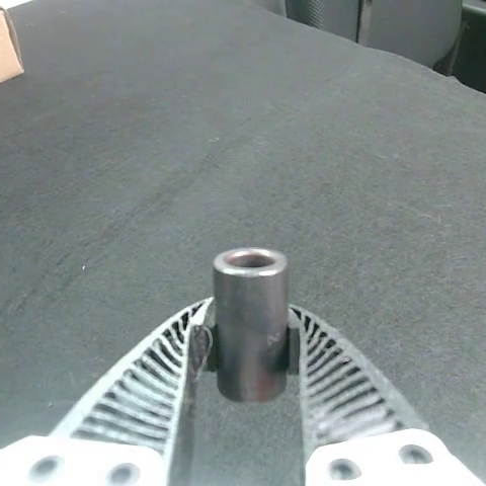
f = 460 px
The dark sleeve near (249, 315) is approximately 2 cm in width.
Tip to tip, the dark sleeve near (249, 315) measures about 4 cm.
